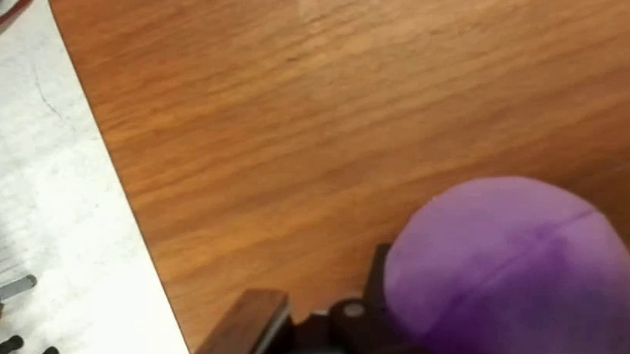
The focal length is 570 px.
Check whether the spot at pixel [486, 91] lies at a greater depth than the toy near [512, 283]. Yes.
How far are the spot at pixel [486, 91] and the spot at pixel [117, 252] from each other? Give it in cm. 106.1 centimetres.
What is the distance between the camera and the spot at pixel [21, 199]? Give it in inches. 45.8 inches.
